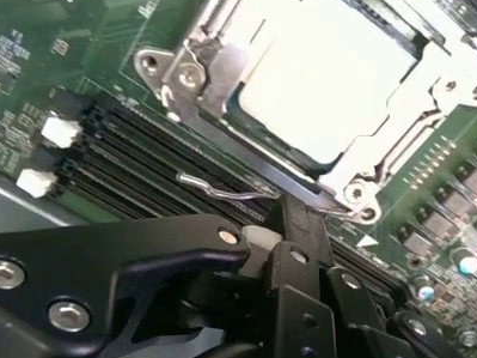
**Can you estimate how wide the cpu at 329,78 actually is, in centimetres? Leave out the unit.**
4.4

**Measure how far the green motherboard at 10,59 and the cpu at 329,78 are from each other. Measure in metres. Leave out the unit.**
0.102

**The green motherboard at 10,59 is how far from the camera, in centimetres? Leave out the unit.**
15.0

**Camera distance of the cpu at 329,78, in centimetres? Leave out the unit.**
14.9

